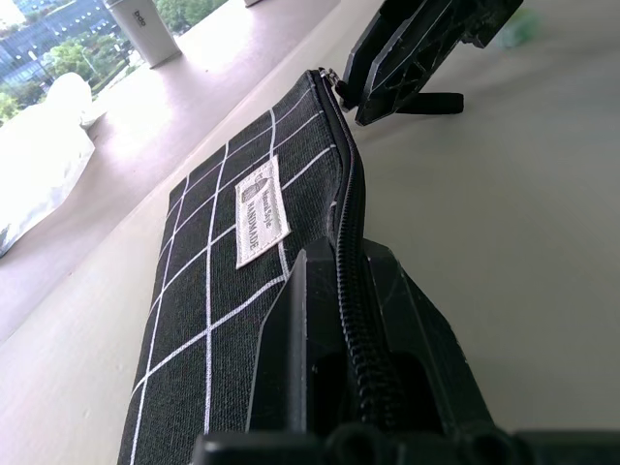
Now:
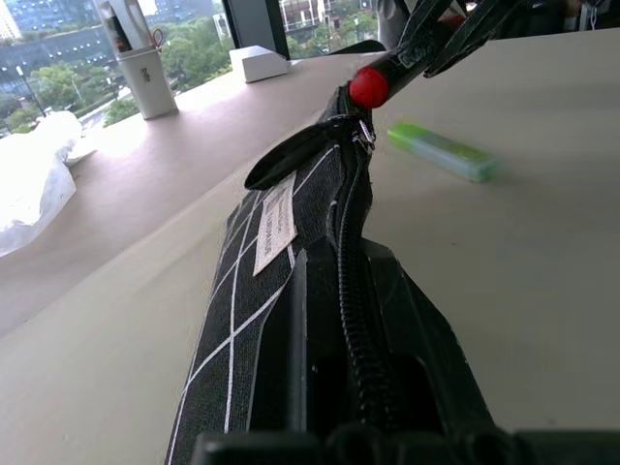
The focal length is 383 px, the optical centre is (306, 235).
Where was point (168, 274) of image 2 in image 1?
hidden
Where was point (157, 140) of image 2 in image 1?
[165, 86]
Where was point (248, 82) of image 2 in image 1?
[248, 6]
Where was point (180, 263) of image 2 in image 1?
hidden
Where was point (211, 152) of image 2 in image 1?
[219, 83]
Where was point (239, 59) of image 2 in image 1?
out of view
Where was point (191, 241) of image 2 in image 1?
hidden
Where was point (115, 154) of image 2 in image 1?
[128, 109]
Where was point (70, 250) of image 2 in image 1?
[97, 204]
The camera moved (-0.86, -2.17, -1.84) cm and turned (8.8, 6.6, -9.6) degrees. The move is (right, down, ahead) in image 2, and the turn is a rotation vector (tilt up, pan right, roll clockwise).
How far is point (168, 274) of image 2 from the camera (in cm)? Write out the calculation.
Same point in image 1: hidden, so can't triangulate
Depth ~ 24.7 cm
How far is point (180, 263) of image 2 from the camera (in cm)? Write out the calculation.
Same point in image 1: hidden, so can't triangulate
Depth ~ 25.4 cm
